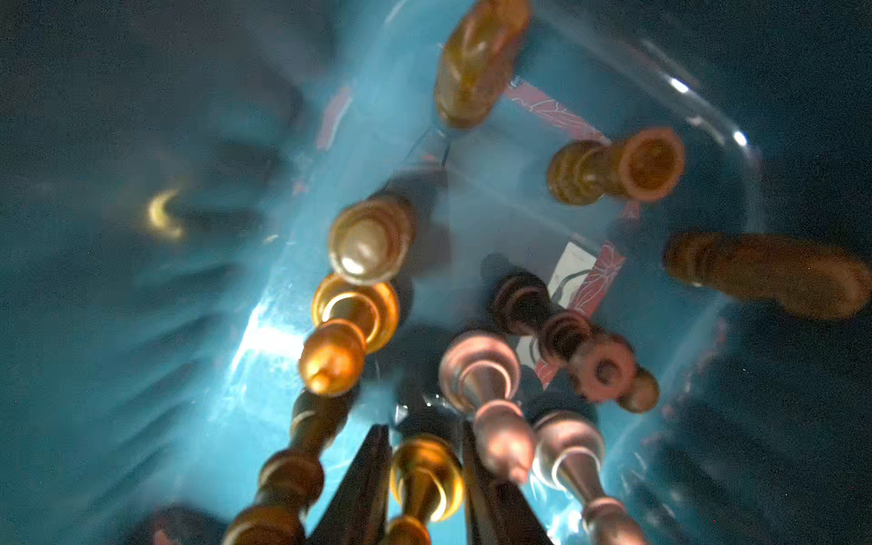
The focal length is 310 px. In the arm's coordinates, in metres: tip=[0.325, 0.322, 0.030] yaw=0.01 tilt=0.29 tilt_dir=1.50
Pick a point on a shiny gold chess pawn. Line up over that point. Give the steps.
Shiny gold chess pawn: pixel (425, 476)
Spot straight below the gripper: (427, 413)
Error right in the picture ~ -0.001 m
Error up in the picture ~ -0.011 m
Picture right, in the arm's axes = (cos(yaw), sin(yaw)) = (cos(0.01), sin(0.01)) = (1.000, 0.010)
Picture up, in the arm's axes = (-sin(yaw), cos(yaw)) = (-0.010, 1.000)
Move = error right * picture right + error up * picture up = -0.001 * (1.000, 0.010) + (-0.011) * (-0.010, 1.000) = (-0.001, -0.011) m
New position = tip + move = (0.325, 0.322) + (-0.001, -0.011) = (0.324, 0.311) m
Distance to move = sqrt((-0.001)**2 + (-0.011)**2) = 0.011 m
Lined up to begin with (within 0.02 m)? 0.011 < 0.02, so yes
